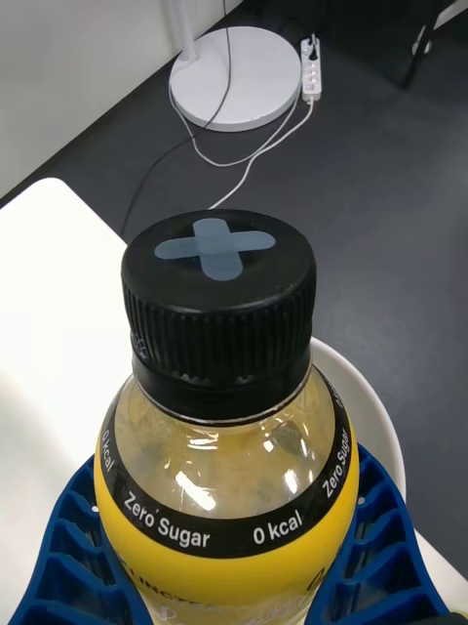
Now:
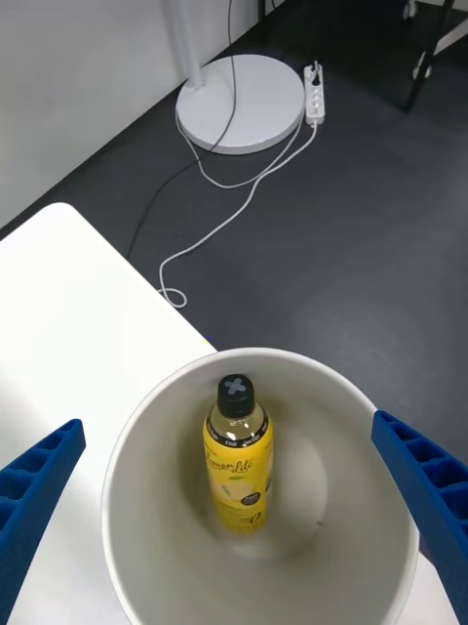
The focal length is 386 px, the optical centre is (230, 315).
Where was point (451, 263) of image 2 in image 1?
[445, 244]
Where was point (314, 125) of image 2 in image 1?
[310, 102]
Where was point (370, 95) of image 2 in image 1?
[368, 71]
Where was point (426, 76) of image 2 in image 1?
[425, 52]
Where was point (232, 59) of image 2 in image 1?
[227, 30]
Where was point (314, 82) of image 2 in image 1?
[311, 57]
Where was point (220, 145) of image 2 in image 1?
[215, 121]
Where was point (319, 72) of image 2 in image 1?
[316, 46]
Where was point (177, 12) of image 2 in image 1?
out of view
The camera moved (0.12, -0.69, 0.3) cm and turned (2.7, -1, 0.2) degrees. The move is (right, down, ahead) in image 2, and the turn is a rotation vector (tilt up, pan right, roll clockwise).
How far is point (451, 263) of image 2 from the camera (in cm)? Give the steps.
Same point in image 1: (445, 244)
Lens distortion: small
Without the rotation = (445, 244) rotated by (-2.7, 1, -0.2) degrees = (452, 261)
Shift in y = 261 - 263 = -2 px, too small to triangulate
Estimated depth ≈ 130.9 cm
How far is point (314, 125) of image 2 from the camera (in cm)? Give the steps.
Same point in image 1: (310, 102)
Lens distortion: small
Without the rotation = (310, 102) rotated by (-2.7, 1, -0.2) degrees = (314, 124)
Shift in y = 124 - 125 = -1 px, too small to triangulate
Estimated depth ≈ 162.6 cm
